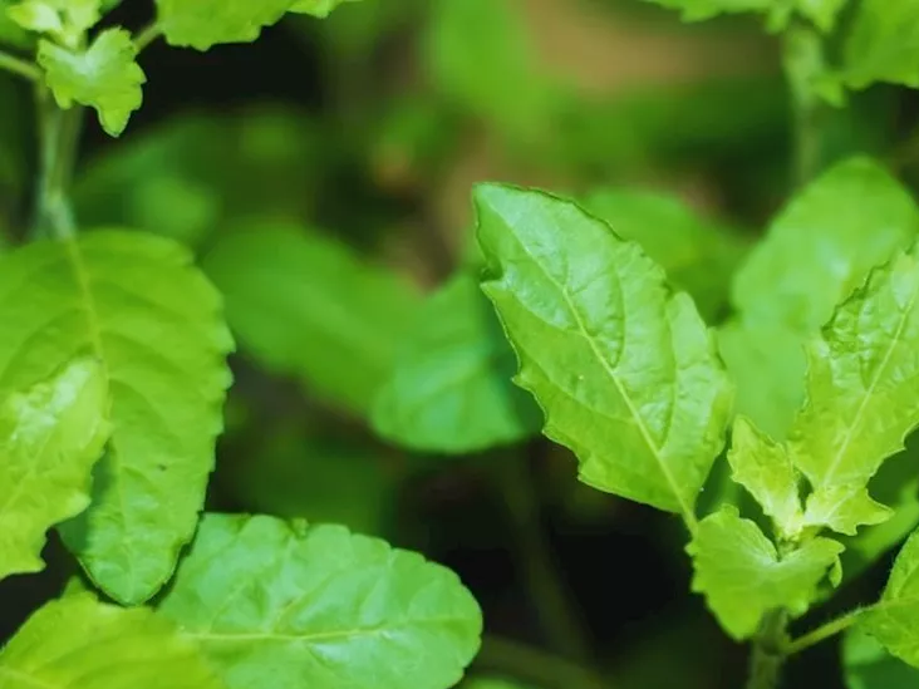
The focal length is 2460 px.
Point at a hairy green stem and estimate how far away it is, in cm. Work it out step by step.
Position in the image: (55, 167)
Edge pixels: (49, 92), (53, 239)
Size in pixels = √((53 - 49)² + (239 - 92)²) = 147 px
True size ≈ 1.7 cm
Depth = focal length · true size / size in pixels = 2460 · 1.7 / 147 = 28.4 cm
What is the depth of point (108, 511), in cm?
25.0
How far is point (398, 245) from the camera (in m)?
0.388
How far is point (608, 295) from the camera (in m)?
0.252
